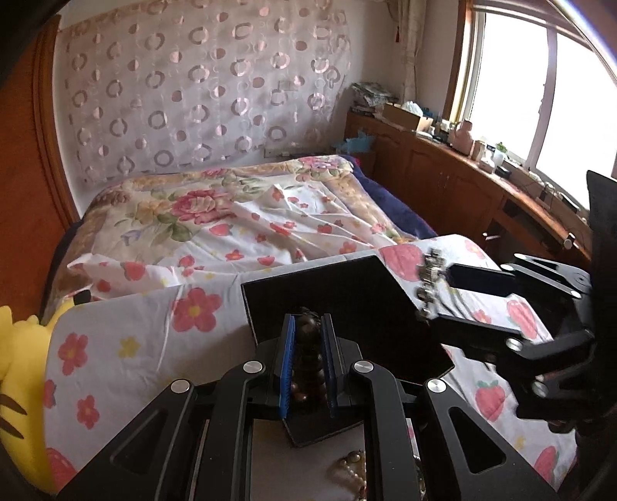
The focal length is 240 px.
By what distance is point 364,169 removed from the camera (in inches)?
67.06

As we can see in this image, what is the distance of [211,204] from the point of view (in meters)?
0.85

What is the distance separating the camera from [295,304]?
204mm

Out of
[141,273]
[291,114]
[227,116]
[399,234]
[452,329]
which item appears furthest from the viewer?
[291,114]

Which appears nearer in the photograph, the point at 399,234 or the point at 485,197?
the point at 399,234

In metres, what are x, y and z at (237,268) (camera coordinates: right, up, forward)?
(-0.188, -0.016, 0.614)

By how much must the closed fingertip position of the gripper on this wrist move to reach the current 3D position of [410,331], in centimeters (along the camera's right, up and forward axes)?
(8.6, -2.3, 5.0)

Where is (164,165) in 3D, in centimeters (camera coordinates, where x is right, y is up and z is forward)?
(-110.9, 75.0, 148.0)

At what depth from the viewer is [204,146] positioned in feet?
5.07

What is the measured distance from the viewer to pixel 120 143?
117.2 centimetres

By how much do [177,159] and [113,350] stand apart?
70.80 inches

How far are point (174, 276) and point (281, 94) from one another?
165.1 cm

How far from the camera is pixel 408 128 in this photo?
53.59 inches

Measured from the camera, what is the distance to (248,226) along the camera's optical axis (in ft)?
2.48

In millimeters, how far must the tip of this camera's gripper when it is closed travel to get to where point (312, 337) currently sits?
17

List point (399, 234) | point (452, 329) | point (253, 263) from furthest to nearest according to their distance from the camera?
point (399, 234) > point (253, 263) > point (452, 329)

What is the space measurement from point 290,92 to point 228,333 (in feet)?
6.24

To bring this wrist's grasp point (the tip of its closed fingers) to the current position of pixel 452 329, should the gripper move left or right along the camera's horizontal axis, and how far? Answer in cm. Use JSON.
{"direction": "right", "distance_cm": 7.3}

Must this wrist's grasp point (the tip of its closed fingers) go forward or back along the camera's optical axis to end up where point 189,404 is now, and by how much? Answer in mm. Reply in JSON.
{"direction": "back", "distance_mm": 73}

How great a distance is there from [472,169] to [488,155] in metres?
0.26

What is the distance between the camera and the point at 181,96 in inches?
46.96

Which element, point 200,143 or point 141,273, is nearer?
point 141,273

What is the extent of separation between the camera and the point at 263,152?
179.8cm

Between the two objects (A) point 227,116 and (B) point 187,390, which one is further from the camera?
(A) point 227,116

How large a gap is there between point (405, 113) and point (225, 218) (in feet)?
4.67

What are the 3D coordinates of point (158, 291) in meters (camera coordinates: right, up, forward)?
(-0.167, -0.033, 0.226)

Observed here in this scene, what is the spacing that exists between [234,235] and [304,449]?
2.185 ft
